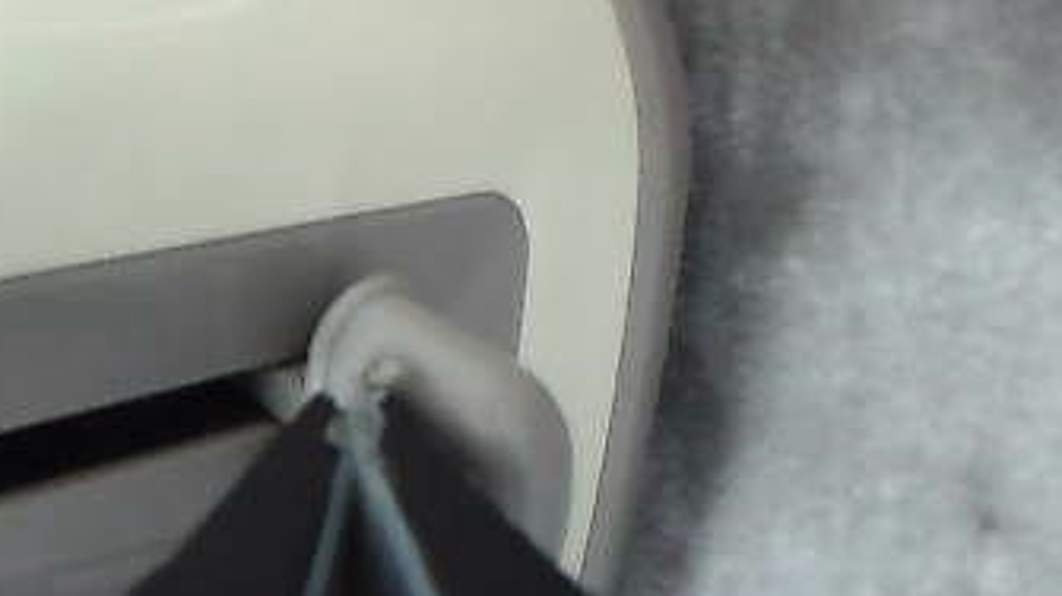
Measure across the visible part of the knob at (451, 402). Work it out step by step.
Actual size ≈ 3.0 cm
Edge pixels: (320, 316), (572, 481)
Size in pixels = √((572 - 320)² + (481 - 316)²) = 301 px
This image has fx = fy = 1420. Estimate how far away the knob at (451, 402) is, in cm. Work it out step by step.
Depth = focal length · actual size / size in pixels = 1420 · 3.0 / 301 = 14.2 cm
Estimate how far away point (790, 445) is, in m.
0.187
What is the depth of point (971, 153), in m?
0.163
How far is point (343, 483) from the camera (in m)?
0.110
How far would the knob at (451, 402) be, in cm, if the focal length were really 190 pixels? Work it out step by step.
Depth = focal length · actual size / size in pixels = 190 · 3.0 / 301 = 1.9 cm
